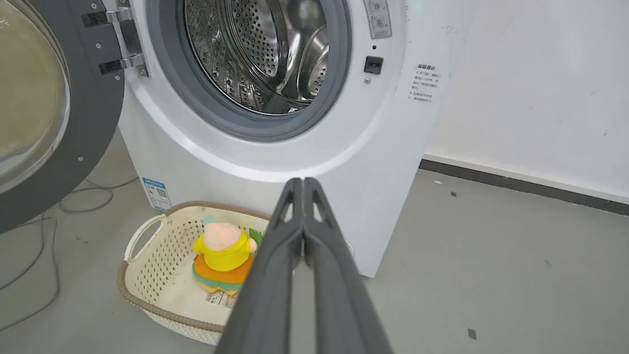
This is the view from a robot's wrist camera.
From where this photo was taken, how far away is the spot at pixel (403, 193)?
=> Estimated at 47.1 cm.
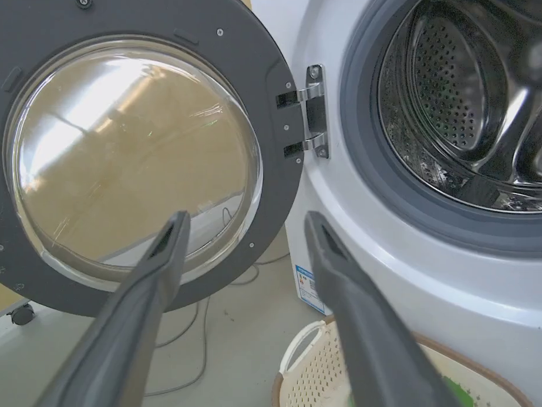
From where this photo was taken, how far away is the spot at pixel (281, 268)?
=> Estimated at 87.9 cm.
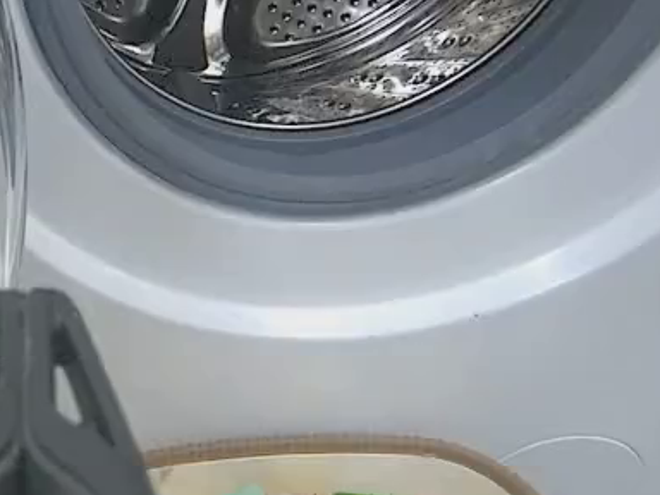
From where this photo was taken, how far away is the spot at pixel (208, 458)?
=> Estimated at 57.2 cm.
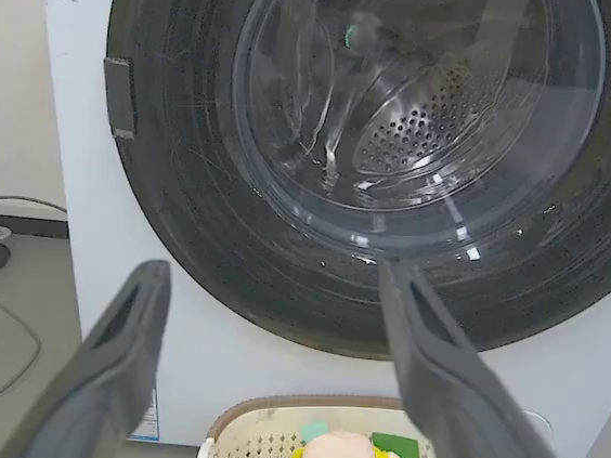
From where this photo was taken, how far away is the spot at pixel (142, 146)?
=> Estimated at 43.6 cm.
